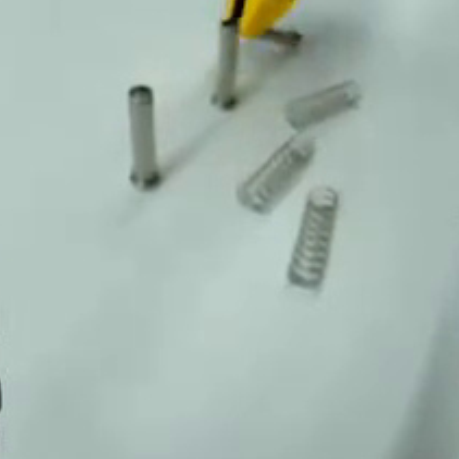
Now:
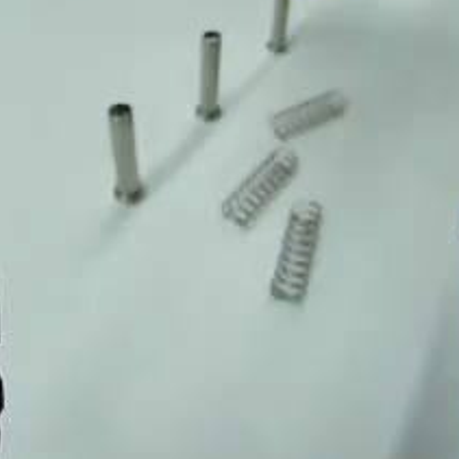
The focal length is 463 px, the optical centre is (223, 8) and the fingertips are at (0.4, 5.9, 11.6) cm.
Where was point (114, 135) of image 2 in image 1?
[133, 117]
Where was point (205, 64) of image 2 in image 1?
[222, 52]
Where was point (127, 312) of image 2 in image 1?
[141, 297]
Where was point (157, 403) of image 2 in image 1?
[171, 390]
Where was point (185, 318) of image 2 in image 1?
[201, 304]
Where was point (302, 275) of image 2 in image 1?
[320, 260]
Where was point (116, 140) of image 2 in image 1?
[135, 122]
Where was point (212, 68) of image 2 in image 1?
[228, 57]
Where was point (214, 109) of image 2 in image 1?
[229, 99]
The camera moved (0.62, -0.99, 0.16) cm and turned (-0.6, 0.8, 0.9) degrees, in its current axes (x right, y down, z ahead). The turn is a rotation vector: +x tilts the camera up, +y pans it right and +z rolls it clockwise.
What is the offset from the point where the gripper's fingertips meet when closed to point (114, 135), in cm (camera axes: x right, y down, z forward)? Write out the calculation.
Same point in image 1: (133, 117)
Lens distortion: too large to triangulate
Estimated depth ≈ 20.3 cm
Right of the camera ≈ -5.0 cm
Down from the camera ≈ 5.8 cm
Offset = (right, down, depth) - fingertips = (-5.0, 5.8, 20.3) - (0.4, 5.9, 11.6) = (-5.4, -0.1, 8.7) cm
Between the fingers? no
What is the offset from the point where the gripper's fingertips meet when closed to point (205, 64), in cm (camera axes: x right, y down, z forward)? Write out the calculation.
Same point in image 1: (222, 52)
Lens distortion: small
With the camera's turn undone = (222, 52) rotated by (0.6, -0.8, -0.9) degrees = (216, 47)
Disparity in y = 47 - 64 = -17 px
Pixels from centre = 47 - 8 = 39 px
Depth = (focal length × move down - pixels from centre × move ahead) / disparity = (463 × (-0.99) - 39 × 0.16) / (-17) = (-458.37 - 6.24) / (-17) = -464.61 / (-17) = 27.3 cm
Right of the camera = (x - centre x) × depth / focal length = (205 - 223) × 27.3 / 463 = -1.1 cm
Down from the camera = (y - centre y) × depth / focal length = (64 - 8) × 27.3 / 463 = 3.3 cm
Offset = (right, down, depth) - fingertips = (-1.1, 3.3, 27.3) - (0.4, 5.9, 11.6) = (-1.5, -2.6, 15.7) cm
Between the fingers? no
